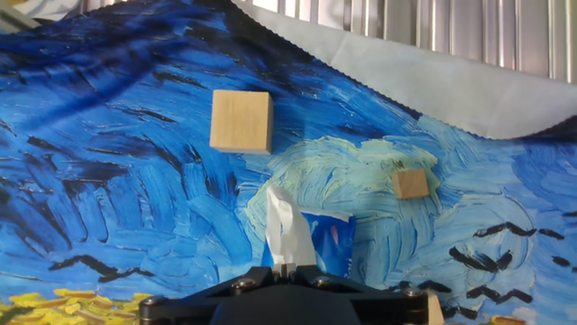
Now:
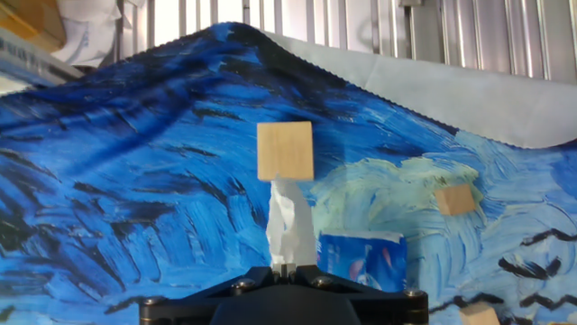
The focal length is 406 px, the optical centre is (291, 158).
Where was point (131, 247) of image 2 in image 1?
[80, 206]
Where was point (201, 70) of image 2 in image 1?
[165, 33]
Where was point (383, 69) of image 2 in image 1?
[351, 47]
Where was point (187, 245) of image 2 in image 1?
[137, 208]
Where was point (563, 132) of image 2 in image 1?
[527, 125]
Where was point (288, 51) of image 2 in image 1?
[254, 20]
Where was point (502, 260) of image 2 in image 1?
[453, 249]
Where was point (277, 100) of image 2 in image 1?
[241, 70]
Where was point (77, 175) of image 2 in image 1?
[32, 130]
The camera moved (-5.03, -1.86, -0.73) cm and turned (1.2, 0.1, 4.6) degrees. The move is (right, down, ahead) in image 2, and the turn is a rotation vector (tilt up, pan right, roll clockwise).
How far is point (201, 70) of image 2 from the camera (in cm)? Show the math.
Match in image 1: (165, 33)
Lens distortion: small
Without the rotation = (165, 33) rotated by (-1.2, -0.1, -4.6) degrees = (156, 53)
Parallax in x = 156 - 201 = -45 px
Pixels from centre = 156 - 291 = -135 px
Depth = (focal length · move right - pixels from centre · move ahead) / parallax = (406 · (-5.03) - (-135) · (-0.73)) / (-45) = (-2042.18 - 98.55) / (-45) = -2140.73 / (-45) = 47.6 cm
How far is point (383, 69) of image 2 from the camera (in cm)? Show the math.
Match in image 1: (351, 47)
Lens distortion: small
Without the rotation = (351, 47) rotated by (-1.2, -0.1, -4.6) degrees = (341, 52)
Parallax in x = 341 - 383 = -42 px
Pixels from centre = 341 - 291 = 50 px
Depth = (focal length · move right - pixels from centre · move ahead) / parallax = (406 · (-5.03) - 50 · (-0.73)) / (-42) = (-2042.18 - (-36.5)) / (-42) = -2005.68 / (-42) = 47.8 cm
